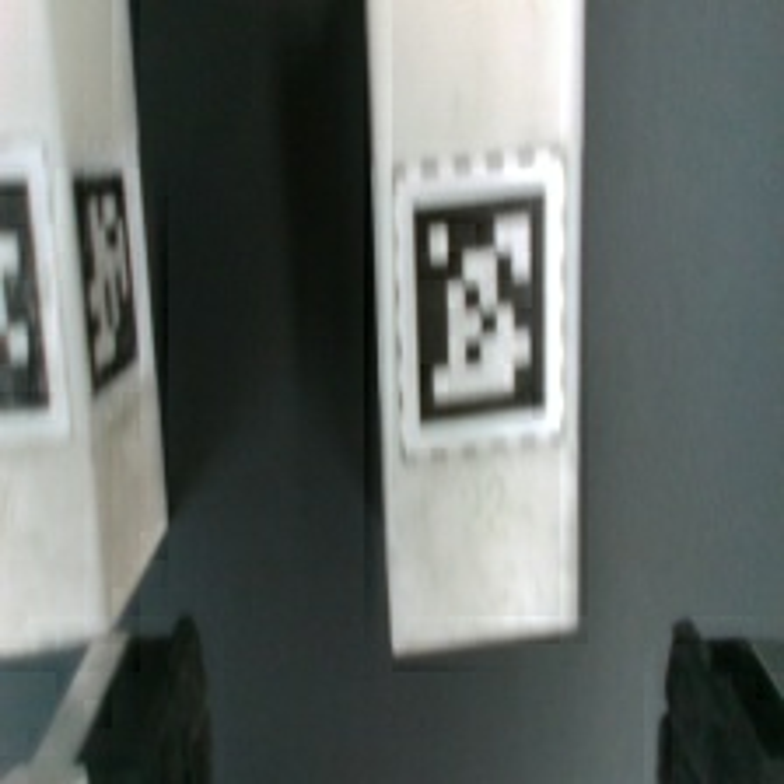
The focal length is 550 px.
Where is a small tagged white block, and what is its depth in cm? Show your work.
Position in the image: (477, 103)
Opposite edges: (379, 327), (575, 327)
Apparent span = 575 - 379 = 196 px
Actual span: about 3.0 cm
Distance from the camera = focal length * actual span / apparent span = 550 * 3.0 / 196 = 8.4 cm
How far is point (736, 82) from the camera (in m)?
0.113
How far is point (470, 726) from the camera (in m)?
0.126
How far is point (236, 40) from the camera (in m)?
0.105
